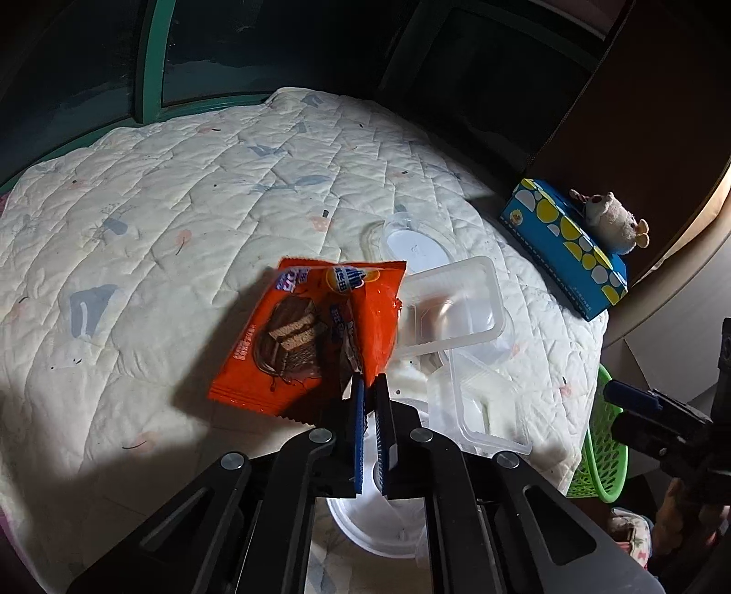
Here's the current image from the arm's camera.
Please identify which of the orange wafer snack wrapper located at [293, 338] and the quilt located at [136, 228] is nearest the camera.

the orange wafer snack wrapper

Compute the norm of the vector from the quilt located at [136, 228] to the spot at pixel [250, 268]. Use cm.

12.1 cm

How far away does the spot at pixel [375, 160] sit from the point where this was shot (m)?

0.367 m

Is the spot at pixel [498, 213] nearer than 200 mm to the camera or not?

no

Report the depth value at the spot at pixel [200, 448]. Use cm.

11.9 cm

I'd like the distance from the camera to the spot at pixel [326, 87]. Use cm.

50.3 cm

